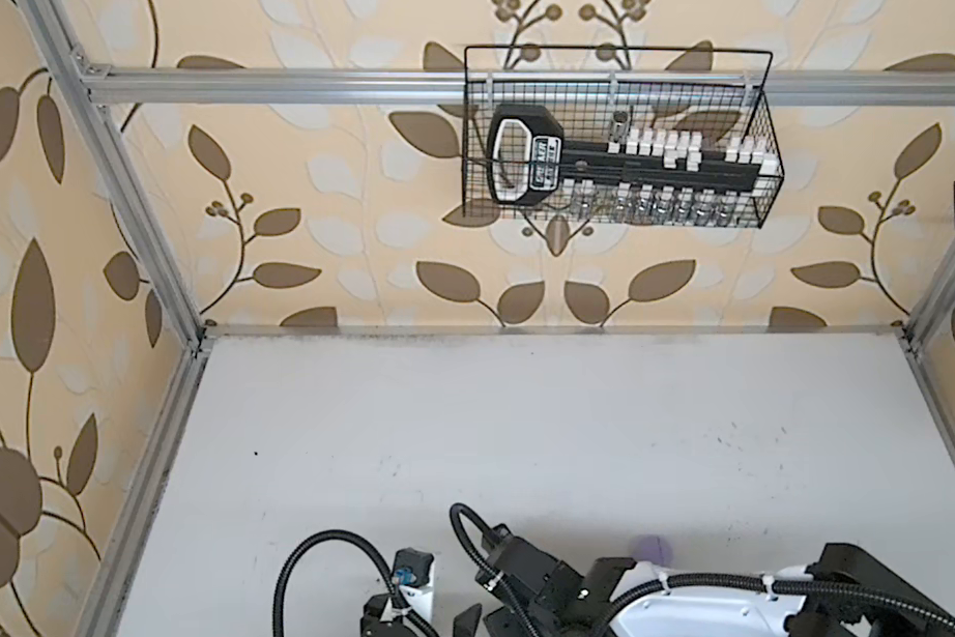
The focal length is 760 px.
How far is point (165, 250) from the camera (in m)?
1.143
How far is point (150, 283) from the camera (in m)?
1.164
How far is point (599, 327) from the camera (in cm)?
125.7
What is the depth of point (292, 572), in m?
0.725
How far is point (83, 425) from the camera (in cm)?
98.2
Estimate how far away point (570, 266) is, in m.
1.168
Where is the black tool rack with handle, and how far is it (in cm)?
(529, 157), 84.7 cm
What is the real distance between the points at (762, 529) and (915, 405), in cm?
35.2
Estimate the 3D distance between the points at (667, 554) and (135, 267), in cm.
86.3
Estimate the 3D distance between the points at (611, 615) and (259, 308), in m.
0.850
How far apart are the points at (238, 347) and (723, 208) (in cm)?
77.0
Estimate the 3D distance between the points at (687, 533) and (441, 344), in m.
0.495
